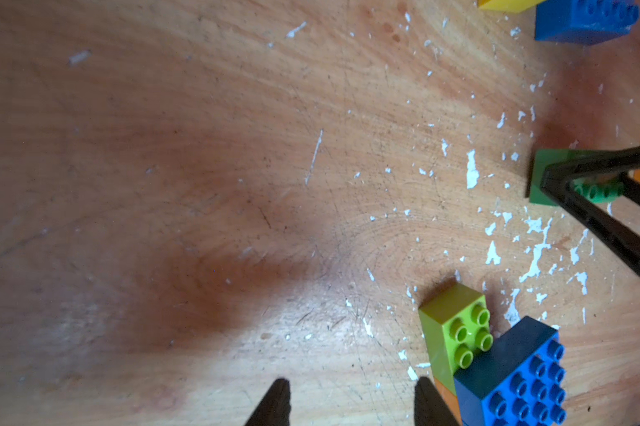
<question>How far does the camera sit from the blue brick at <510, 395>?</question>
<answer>Looks like 0.150 m.</answer>
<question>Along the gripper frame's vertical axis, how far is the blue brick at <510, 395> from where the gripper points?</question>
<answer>Nudge it 0.051 m down.</answer>
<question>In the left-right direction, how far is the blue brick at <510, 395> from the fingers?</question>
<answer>Maybe 0.085 m right.</answer>
